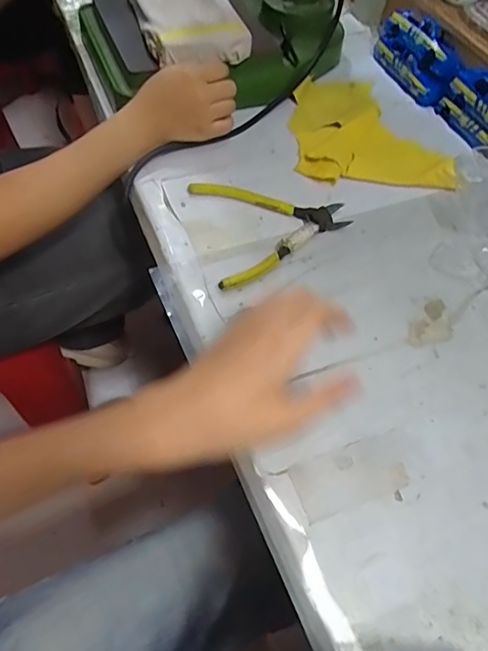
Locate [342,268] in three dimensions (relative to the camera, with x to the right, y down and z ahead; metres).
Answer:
(0.088, -0.051, 0.447)

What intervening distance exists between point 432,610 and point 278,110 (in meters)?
0.515

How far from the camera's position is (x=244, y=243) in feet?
1.498

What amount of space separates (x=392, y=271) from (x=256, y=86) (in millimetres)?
286

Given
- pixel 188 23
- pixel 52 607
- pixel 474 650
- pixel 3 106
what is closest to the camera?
pixel 474 650

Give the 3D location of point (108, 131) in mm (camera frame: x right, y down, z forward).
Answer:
(-132, -188, 486)

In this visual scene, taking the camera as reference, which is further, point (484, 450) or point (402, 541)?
point (484, 450)

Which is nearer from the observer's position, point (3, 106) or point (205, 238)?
point (205, 238)

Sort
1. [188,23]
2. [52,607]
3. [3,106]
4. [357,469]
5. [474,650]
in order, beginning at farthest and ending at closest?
[3,106], [188,23], [52,607], [357,469], [474,650]

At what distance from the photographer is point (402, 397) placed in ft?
1.238

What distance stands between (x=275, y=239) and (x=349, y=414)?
17.9cm

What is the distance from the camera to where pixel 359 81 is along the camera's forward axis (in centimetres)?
63.7

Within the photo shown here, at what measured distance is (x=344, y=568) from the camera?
30.9 cm

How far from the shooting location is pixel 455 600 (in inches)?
11.89

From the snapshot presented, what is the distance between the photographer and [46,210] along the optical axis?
46.4cm

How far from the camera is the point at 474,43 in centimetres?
60.3

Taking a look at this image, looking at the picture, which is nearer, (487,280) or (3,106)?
(487,280)

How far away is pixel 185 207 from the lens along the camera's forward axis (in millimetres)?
481

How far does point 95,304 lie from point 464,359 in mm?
438

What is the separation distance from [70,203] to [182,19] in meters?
0.232

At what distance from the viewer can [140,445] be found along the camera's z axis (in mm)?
266

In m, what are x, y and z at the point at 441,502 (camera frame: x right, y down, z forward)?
(0.131, 0.118, 0.335)

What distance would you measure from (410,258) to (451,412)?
0.506 feet
